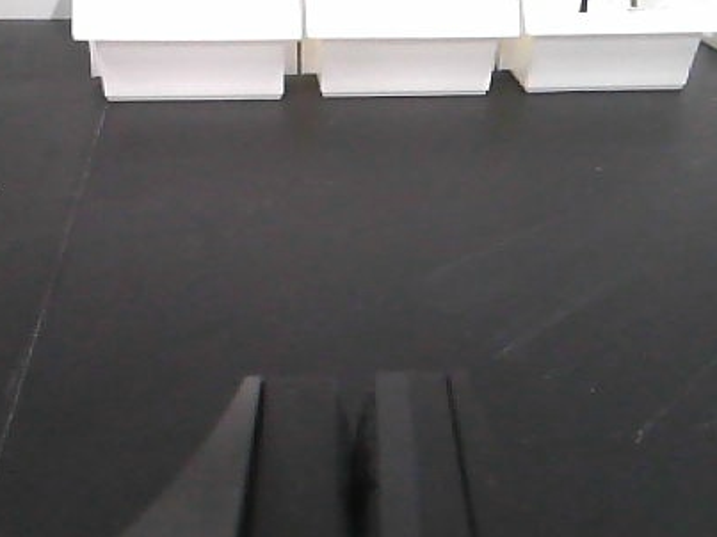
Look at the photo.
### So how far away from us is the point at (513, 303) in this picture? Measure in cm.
42.6 centimeters

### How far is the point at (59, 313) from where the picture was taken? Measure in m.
0.405 meters

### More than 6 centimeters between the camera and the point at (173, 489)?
yes

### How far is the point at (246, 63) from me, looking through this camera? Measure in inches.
24.2 inches

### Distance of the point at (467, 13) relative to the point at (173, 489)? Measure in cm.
56.8 centimeters

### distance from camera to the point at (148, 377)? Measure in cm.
36.9 centimeters

